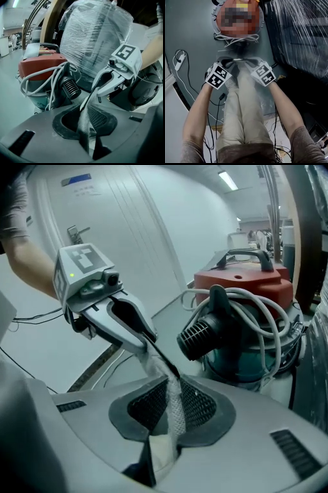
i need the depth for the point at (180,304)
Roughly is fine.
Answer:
106cm
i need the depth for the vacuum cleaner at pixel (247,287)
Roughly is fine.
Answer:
10cm
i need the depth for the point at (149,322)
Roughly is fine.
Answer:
16cm
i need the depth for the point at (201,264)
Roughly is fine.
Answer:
131cm
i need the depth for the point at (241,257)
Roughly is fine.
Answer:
164cm
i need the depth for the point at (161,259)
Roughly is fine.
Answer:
92cm
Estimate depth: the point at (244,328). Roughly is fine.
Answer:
12cm
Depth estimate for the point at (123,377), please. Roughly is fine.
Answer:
61cm
